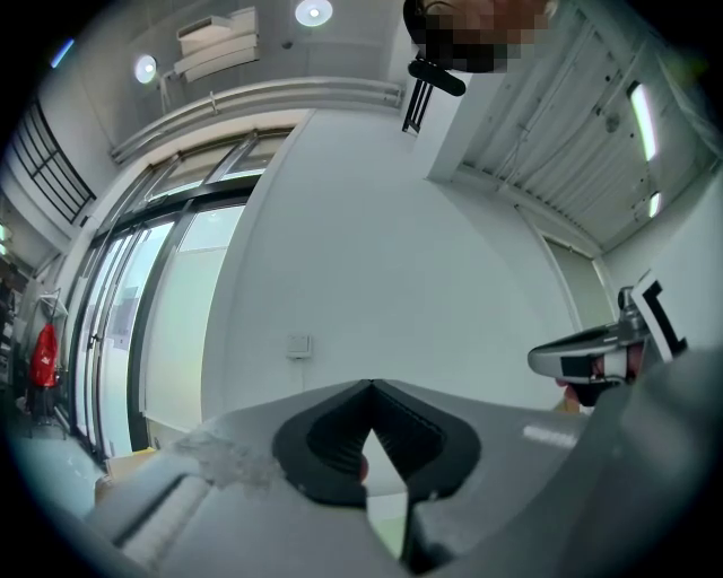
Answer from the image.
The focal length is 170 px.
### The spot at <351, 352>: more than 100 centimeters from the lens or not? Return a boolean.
false

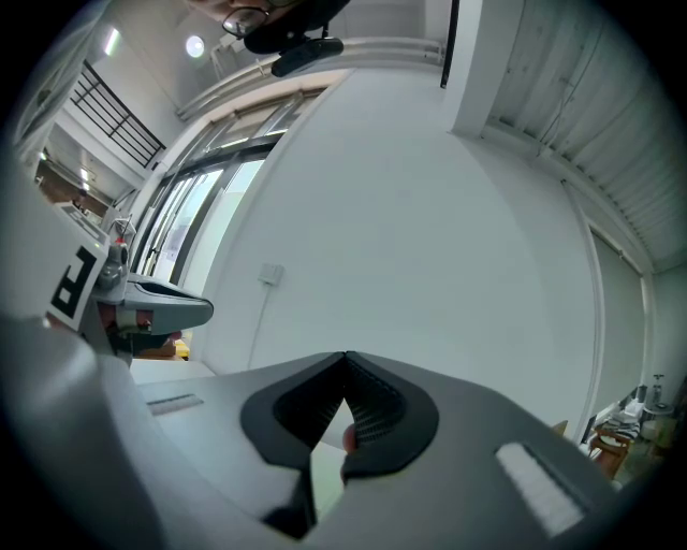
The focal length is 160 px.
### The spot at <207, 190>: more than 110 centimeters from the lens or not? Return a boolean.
true

